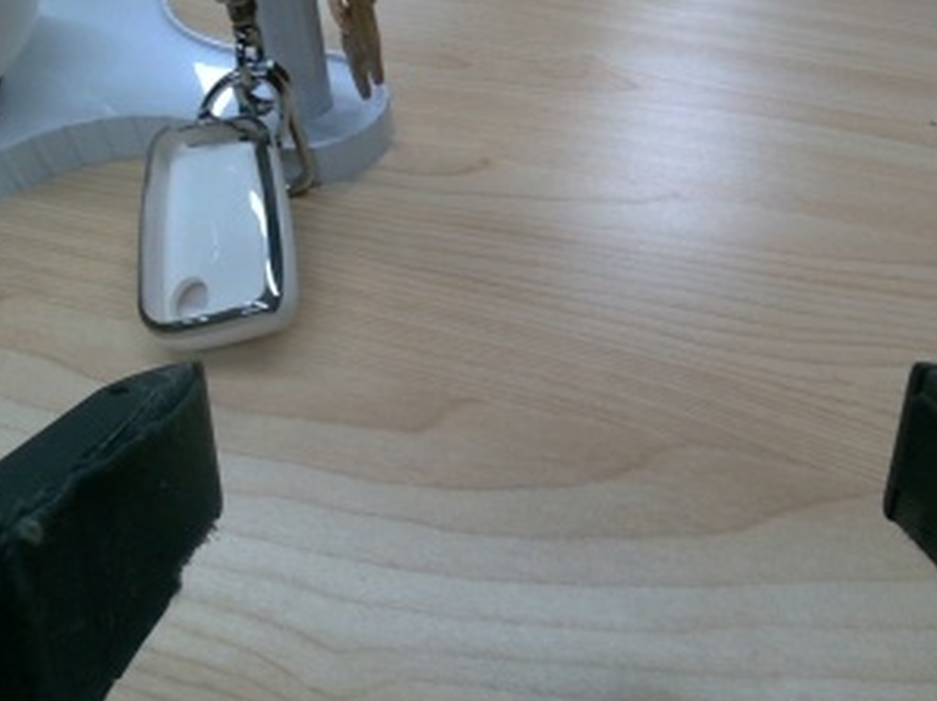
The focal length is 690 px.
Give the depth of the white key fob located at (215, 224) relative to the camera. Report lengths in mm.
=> 178mm
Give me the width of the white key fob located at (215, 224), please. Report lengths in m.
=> 0.041m
